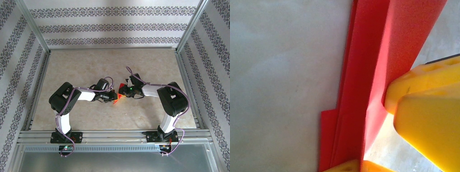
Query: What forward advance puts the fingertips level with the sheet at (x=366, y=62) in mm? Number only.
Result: 8
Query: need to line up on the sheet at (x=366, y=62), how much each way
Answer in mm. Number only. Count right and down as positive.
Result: 3, -54
